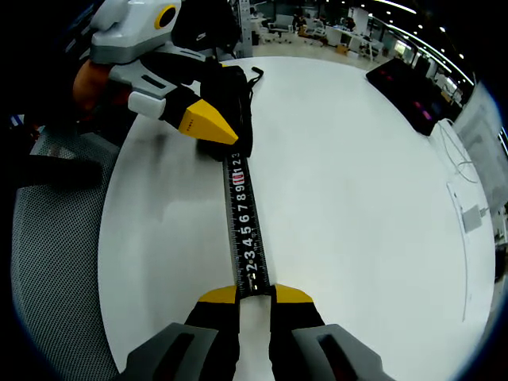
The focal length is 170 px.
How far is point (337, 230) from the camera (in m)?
0.141
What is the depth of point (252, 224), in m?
0.125
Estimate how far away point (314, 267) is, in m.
0.129
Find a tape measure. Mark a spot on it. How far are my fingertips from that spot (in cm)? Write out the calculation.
Where the fingertips would meet: pixel (260, 278), depth ≈ 12.5 cm
Tape measure: pixel (252, 282), depth ≈ 10.8 cm
Ahead = object depth - fingertip depth = 10.8 - 12.5 = -1.7 cm
Right of the fingertips ≈ -0.6 cm
Down from the fingertips ≈ -0.6 cm
Straight-line distance = sqrt(ahead^2 + right^2 + down^2) = sqrt((-1.7)^2 + (-0.6)^2 + (-0.6)^2) = 1.9 cm
